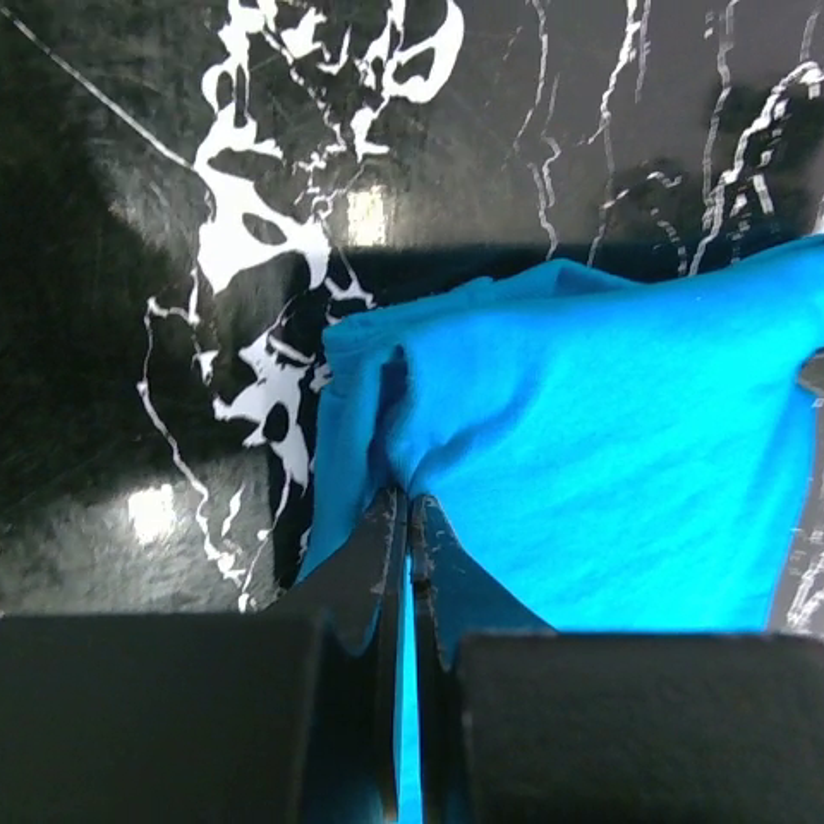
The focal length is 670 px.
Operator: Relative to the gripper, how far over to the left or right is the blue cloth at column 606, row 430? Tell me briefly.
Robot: 2.0 in to the right, roughly.
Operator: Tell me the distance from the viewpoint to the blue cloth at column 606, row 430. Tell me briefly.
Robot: Roughly 6.9 in.
